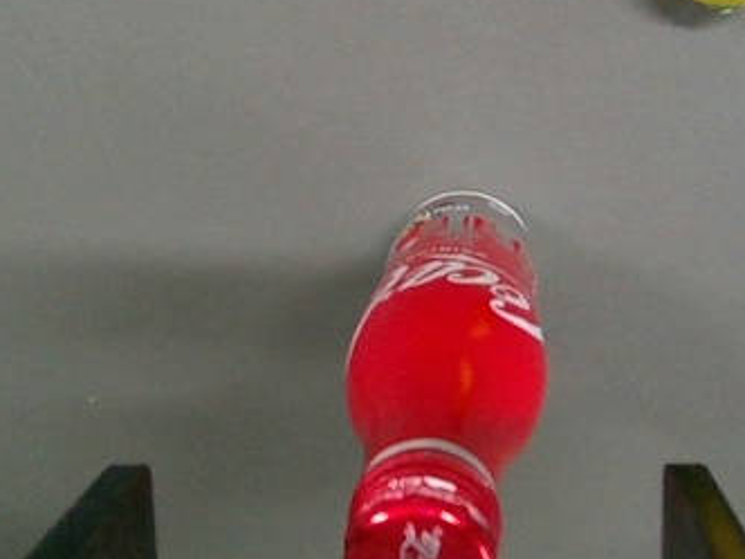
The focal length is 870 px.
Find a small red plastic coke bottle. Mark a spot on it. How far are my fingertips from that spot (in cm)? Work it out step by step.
Where the fingertips would meet: at (398, 482), depth ≈ 15.5 cm
Small red plastic coke bottle: at (449, 353), depth ≈ 19.2 cm
Ahead = object depth - fingertip depth = 19.2 - 15.5 = 3.7 cm
Right of the fingertips ≈ 0.9 cm
Down from the fingertips ≈ -1.6 cm
Distance = sqrt(ahead^2 + right^2 + down^2) = sqrt(3.7^2 + 0.9^2 + (-1.6)^2) = 4.1 cm
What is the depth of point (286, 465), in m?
0.350
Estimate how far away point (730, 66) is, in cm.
31.1
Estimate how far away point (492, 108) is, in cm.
31.7
